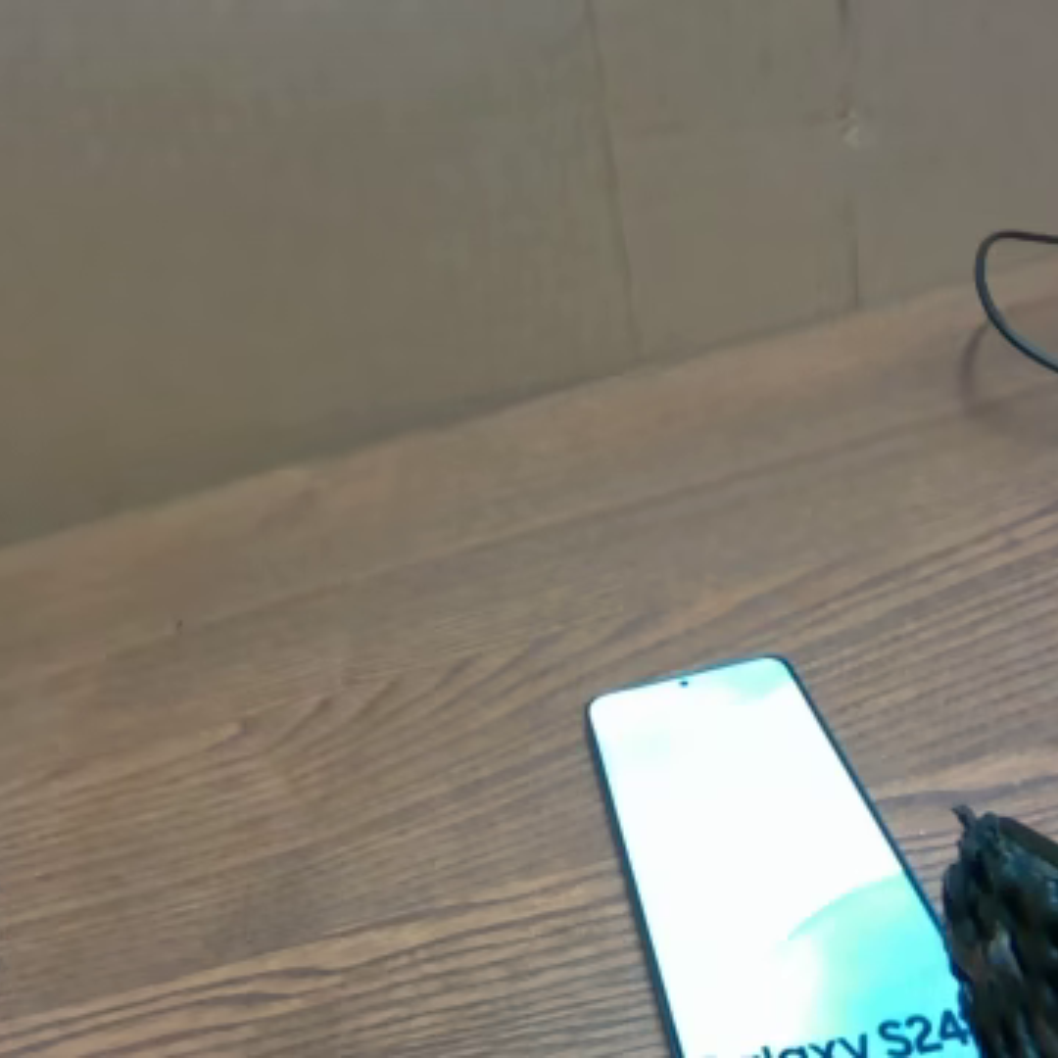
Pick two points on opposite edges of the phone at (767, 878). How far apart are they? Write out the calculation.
Real span ≈ 7.4 cm
Endpoints: (639, 912), (895, 846)
Apparent span = sqrt((895 - 639)^2 + (912 - 846)^2) = 264 px
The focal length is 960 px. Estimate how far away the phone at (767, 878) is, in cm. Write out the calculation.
Distance = focal length * real span / apparent span = 960 * 7.4 / 264 = 26.9 cm
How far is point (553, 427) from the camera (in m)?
0.581
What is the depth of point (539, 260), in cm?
59.5
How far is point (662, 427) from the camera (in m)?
0.545
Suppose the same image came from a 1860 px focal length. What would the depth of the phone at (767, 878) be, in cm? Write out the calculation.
Distance = focal length * real span / apparent span = 1860 * 7.4 / 264 = 52.1 cm
